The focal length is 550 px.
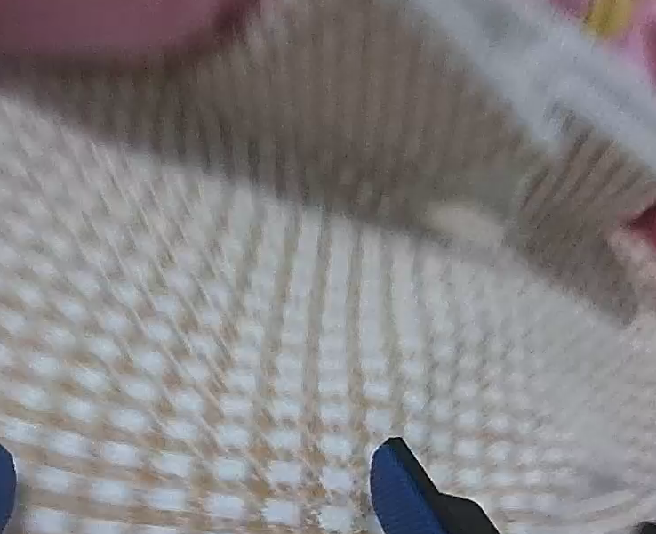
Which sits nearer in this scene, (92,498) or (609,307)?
(92,498)

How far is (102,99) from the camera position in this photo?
8.09 inches

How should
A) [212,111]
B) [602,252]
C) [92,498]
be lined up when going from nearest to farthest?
[92,498] < [212,111] < [602,252]

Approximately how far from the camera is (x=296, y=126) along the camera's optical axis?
0.717 feet

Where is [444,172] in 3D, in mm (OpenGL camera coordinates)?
(51, 40, -229)

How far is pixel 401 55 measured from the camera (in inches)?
7.16

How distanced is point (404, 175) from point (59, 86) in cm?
15.1

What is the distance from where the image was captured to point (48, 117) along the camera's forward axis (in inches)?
7.14

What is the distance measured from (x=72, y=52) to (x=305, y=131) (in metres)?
0.101

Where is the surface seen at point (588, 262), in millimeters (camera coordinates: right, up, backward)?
(156, 5, -299)

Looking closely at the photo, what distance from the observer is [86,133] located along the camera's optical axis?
7.37 inches

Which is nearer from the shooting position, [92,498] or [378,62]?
[92,498]

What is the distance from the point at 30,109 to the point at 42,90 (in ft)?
0.063

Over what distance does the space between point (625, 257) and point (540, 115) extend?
0.540 ft

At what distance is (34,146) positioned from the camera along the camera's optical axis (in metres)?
0.168

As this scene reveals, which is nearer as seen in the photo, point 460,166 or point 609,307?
point 460,166

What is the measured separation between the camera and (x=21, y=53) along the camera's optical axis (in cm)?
18.9

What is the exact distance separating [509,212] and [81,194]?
202 mm

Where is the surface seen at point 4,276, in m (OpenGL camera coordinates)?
(-0.089, -0.002, -0.133)

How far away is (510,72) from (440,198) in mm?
72

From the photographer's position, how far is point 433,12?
0.167m

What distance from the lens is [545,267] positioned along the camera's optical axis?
275 millimetres

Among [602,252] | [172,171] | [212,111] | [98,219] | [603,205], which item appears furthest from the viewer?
[602,252]
